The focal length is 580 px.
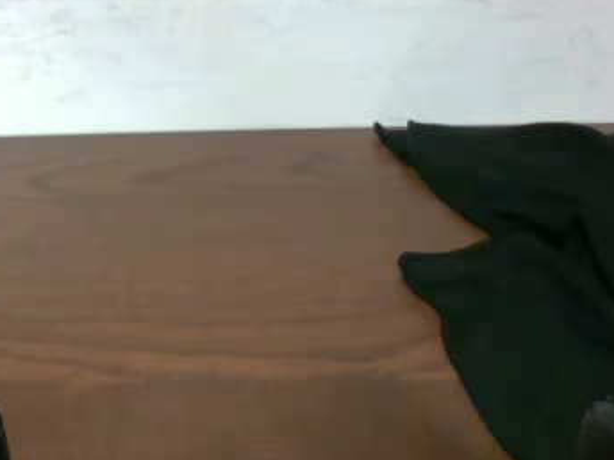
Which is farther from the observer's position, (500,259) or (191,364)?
(500,259)

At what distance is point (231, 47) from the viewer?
561 millimetres

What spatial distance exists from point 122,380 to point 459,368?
7.28 inches

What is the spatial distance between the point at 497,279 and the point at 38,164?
0.43 meters

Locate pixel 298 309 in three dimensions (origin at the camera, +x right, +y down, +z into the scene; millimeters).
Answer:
(-5, 50, 364)

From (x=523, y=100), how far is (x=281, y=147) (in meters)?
0.25

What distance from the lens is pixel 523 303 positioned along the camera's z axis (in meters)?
0.36

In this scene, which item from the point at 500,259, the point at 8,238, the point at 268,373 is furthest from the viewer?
the point at 8,238

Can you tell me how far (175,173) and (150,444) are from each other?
0.965 feet

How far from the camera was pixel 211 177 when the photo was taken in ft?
1.69

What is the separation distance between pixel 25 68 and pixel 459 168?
0.43 meters

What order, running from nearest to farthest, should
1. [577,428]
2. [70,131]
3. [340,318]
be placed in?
[577,428], [340,318], [70,131]

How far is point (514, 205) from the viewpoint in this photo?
0.45 m

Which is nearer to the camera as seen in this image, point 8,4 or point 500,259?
point 500,259

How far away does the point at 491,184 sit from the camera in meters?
0.48

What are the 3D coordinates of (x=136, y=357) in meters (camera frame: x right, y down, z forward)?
(-0.098, 0.073, 0.328)

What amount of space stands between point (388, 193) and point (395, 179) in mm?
27

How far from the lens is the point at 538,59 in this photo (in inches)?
22.51

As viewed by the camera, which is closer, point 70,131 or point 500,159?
point 500,159

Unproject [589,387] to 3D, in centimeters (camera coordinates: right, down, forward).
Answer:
(14.8, 8.3, 30.4)

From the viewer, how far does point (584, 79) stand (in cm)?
58.4

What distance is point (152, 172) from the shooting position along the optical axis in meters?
0.53

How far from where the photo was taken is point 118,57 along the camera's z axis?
0.56 metres
